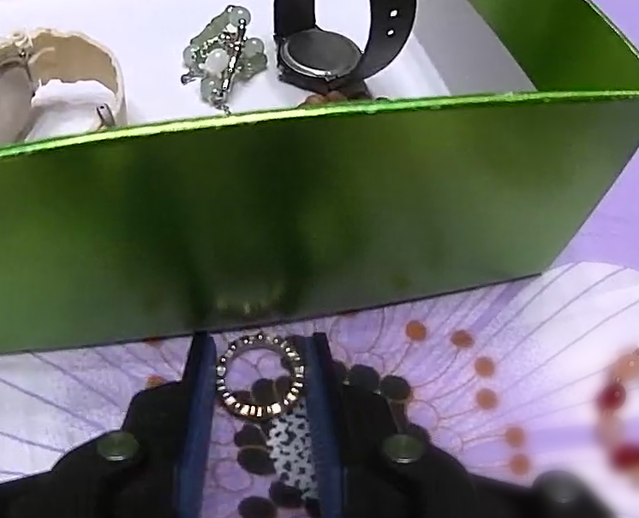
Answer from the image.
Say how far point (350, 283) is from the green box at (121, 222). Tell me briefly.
About 5.8cm.

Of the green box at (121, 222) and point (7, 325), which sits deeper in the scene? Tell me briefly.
Looks like point (7, 325).

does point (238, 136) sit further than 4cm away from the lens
Yes.

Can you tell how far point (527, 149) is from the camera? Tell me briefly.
The depth is 9.4cm.

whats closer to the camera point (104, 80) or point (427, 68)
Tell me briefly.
Pretty sure it's point (104, 80).

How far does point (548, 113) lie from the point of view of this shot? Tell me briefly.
Estimated at 8.5cm.

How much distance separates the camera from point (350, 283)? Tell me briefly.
Point (350, 283) sits about 12.3cm away.

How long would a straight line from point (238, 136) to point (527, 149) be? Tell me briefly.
Around 5.5cm.

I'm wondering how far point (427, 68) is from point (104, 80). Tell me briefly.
Around 12.4cm, point to point.

